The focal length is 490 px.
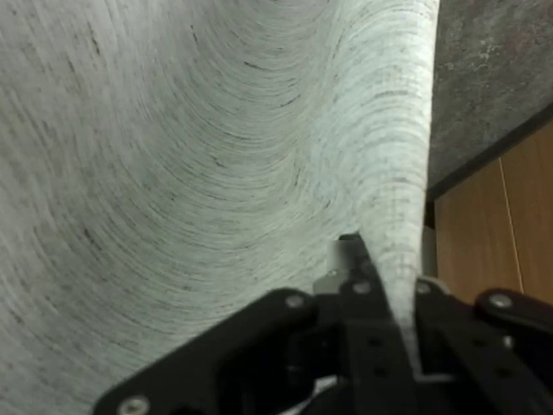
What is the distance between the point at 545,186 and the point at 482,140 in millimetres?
392

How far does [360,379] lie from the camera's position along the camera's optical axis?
0.087 meters

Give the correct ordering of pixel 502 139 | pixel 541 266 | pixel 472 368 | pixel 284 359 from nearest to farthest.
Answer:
pixel 472 368 → pixel 284 359 → pixel 541 266 → pixel 502 139

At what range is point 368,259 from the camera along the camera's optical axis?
14.7 centimetres

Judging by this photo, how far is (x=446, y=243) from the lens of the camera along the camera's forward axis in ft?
6.174

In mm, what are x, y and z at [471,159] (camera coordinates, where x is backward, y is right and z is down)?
(-1954, 779, -191)

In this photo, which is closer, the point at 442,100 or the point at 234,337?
the point at 234,337

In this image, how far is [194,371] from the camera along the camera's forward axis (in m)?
0.095

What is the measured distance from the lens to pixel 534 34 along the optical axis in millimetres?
1540

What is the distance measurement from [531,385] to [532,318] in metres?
0.032

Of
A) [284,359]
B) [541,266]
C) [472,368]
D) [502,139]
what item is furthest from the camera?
[502,139]

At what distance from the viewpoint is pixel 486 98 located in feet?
5.721

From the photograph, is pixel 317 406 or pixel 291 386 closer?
pixel 317 406

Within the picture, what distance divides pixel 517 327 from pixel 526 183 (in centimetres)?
170.3

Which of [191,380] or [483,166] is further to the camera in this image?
[483,166]

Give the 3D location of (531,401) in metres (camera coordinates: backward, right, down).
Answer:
(-0.080, 0.042, 0.032)

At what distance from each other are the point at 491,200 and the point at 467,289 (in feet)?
1.093

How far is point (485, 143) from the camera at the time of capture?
74.47 inches

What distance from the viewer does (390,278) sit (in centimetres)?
13.6

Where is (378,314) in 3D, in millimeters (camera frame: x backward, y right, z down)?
(-113, 24, 25)

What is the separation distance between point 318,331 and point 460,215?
1878 mm

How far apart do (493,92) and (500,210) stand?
1.370 ft

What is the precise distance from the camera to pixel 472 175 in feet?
6.241
